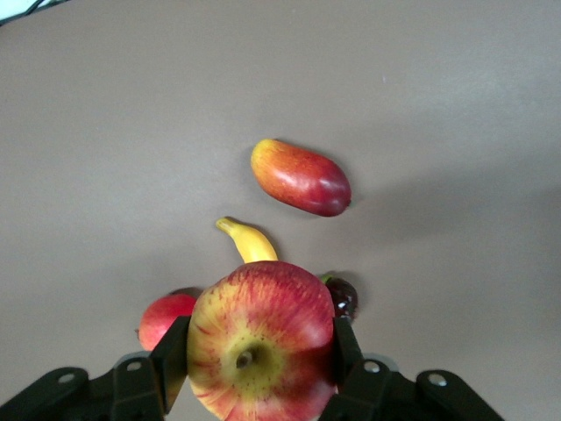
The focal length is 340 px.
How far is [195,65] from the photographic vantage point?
40.0 centimetres

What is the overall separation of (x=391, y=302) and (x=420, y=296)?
0.037m

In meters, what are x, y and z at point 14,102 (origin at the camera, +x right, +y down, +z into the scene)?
(-0.335, -0.140, 0.420)

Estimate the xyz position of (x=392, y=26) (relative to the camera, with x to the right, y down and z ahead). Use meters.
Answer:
(0.123, -0.211, 0.379)

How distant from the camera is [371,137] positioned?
40.0 cm

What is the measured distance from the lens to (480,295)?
421mm

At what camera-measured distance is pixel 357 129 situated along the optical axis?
1.310 feet

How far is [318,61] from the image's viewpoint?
0.390m

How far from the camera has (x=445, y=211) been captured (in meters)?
0.408

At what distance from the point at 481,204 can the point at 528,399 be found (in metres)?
0.267

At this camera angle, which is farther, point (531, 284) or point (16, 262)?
point (16, 262)

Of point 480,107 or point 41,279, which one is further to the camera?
point 41,279

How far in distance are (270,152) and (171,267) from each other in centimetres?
20.4

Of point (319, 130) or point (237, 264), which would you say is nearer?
point (319, 130)

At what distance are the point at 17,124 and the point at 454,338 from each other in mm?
619

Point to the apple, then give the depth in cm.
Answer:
(260, 338), 13.6 cm

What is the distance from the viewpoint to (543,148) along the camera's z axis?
0.389 metres

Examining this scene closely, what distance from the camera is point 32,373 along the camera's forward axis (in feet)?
1.579
